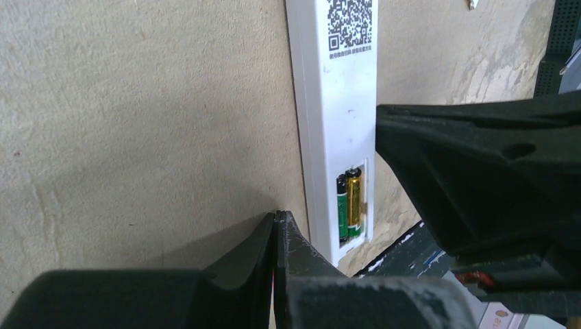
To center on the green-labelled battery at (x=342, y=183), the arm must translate right.
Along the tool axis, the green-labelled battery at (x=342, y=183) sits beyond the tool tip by 1cm.
